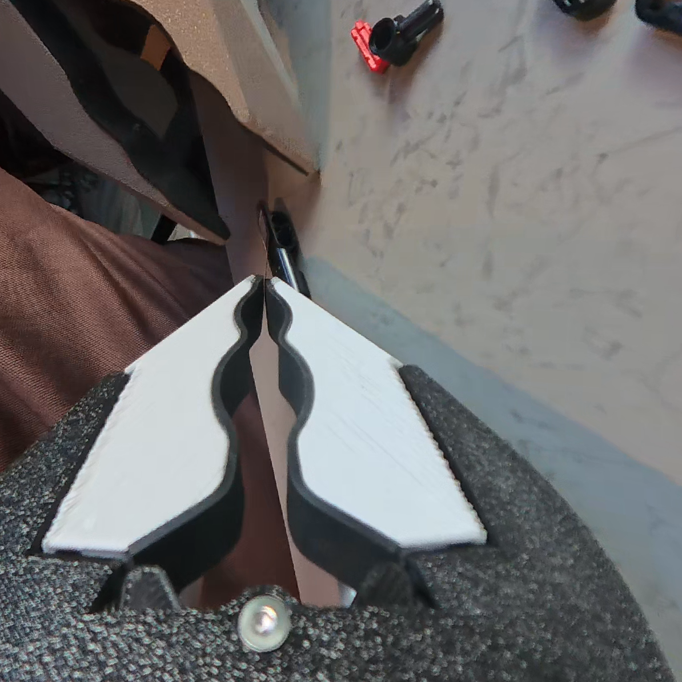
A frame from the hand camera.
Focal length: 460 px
pixel (266, 293) depth from viewpoint:
13cm
camera range to pixel (229, 380):
10cm
pixel (261, 226) camera range:
17cm
pixel (341, 241) depth (from camera):
13cm
pixel (234, 194) vs pixel (632, 363) nearer camera:
pixel (632, 363)
pixel (635, 432) camera range:
8cm
estimated 3D distance, pixel (341, 241) to pixel (234, 194):
8cm
pixel (635, 432)–pixel (266, 293) distance:
9cm
